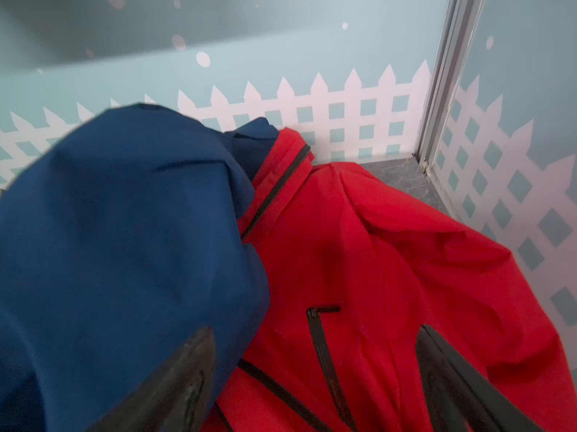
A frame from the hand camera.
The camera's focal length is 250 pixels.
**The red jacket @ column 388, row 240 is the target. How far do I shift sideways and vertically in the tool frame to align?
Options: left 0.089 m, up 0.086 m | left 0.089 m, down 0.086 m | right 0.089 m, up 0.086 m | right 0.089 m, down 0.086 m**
right 0.089 m, down 0.086 m

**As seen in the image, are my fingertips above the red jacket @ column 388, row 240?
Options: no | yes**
no

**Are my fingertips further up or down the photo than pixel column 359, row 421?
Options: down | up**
up

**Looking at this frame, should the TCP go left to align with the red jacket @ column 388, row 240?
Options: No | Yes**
No

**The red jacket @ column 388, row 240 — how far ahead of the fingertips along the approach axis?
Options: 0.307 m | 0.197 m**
0.197 m

